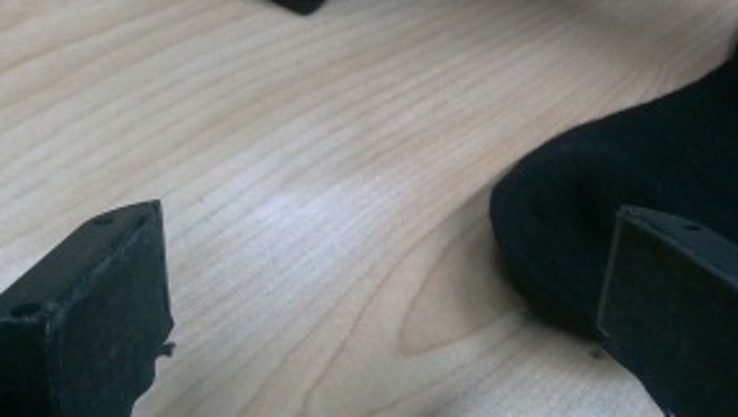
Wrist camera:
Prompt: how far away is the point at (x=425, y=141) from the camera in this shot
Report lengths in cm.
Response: 17 cm or so.

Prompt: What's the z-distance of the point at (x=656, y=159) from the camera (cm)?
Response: I'd estimate 18 cm.

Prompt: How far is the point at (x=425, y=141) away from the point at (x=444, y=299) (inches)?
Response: Around 2 in.

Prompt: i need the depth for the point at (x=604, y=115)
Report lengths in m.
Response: That's 0.20 m.

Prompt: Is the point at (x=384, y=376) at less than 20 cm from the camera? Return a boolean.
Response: True

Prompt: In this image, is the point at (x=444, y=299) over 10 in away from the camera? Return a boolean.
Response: False

